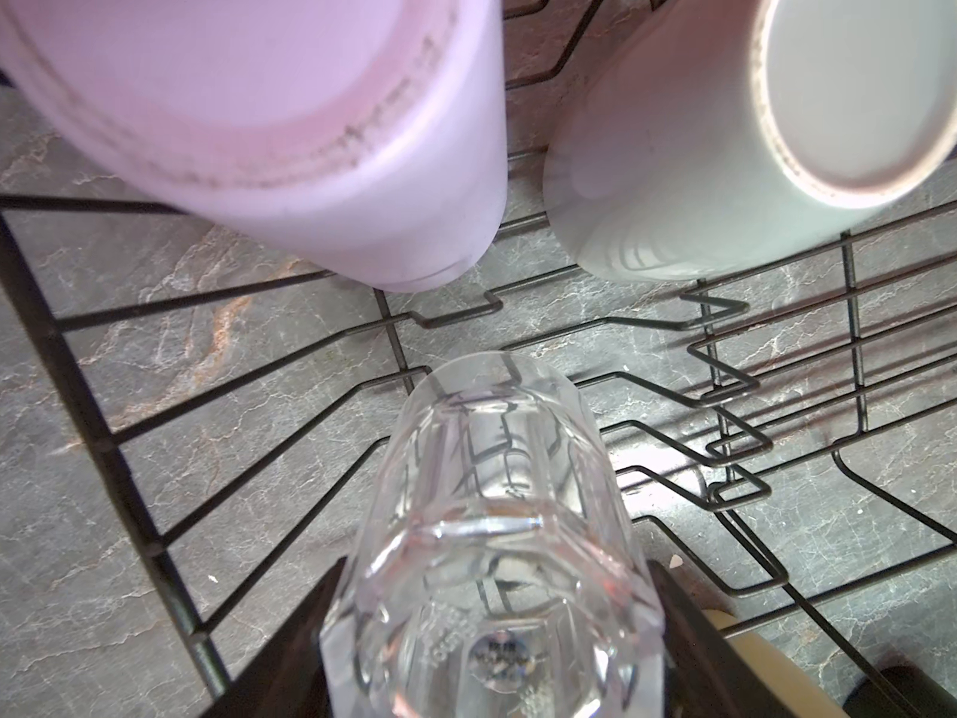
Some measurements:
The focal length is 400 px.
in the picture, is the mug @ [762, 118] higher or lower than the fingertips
Higher.
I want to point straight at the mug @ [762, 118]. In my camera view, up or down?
Up.
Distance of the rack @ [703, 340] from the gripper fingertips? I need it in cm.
18.4 centimetres.
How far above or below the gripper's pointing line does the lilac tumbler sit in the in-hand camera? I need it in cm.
Up by 8.9 centimetres.
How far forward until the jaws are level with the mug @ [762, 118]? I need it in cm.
2.6 centimetres.
